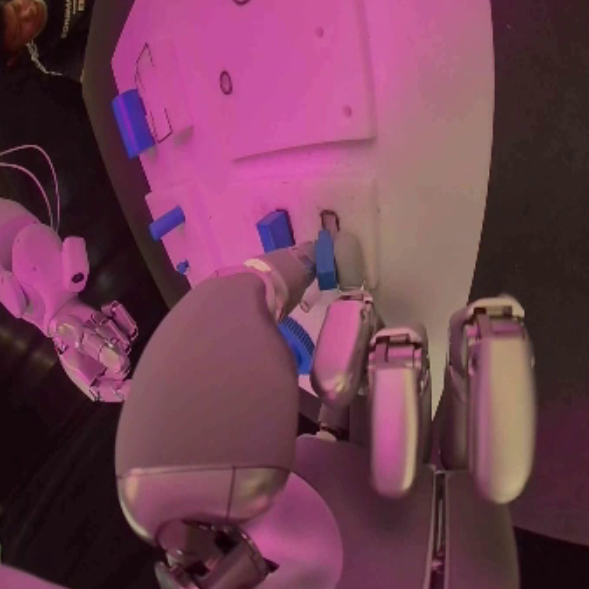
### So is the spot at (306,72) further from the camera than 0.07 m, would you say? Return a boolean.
True

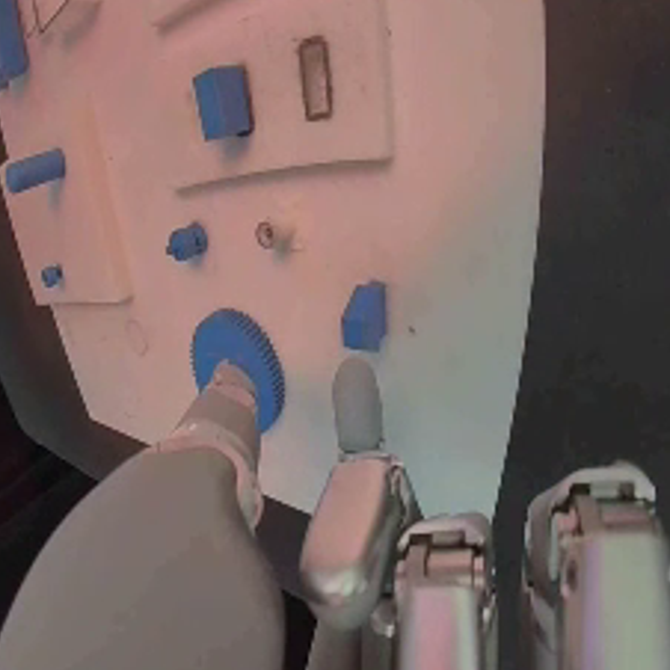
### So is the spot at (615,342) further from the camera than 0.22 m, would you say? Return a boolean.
False

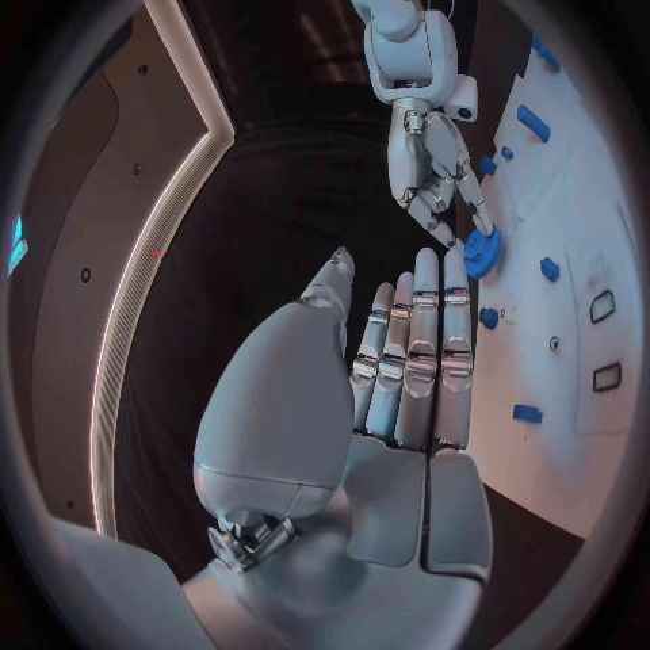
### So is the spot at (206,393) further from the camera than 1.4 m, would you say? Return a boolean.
False

